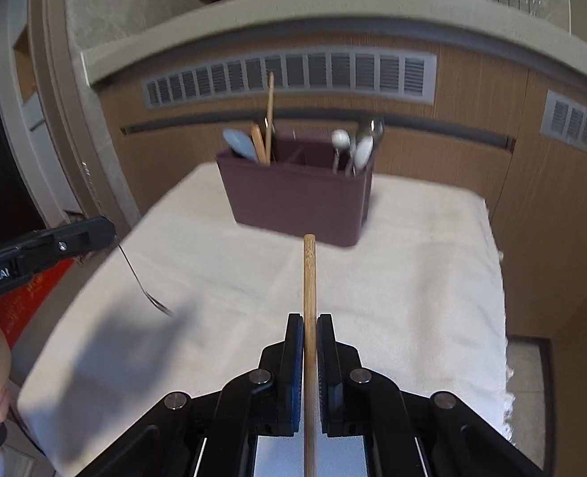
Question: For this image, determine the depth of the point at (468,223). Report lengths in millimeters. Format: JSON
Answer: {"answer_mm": 323}

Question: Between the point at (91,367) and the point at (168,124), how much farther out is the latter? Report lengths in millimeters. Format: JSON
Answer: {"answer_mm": 318}

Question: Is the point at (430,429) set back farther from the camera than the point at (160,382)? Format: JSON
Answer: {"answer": false}

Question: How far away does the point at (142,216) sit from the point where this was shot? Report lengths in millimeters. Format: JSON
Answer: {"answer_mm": 789}

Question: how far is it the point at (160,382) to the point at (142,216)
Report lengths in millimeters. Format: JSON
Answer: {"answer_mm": 710}

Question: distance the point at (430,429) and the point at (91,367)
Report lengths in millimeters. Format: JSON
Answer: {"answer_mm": 328}

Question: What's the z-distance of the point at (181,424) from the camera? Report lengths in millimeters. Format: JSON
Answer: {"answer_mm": 57}

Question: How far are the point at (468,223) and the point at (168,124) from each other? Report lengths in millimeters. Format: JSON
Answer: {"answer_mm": 614}

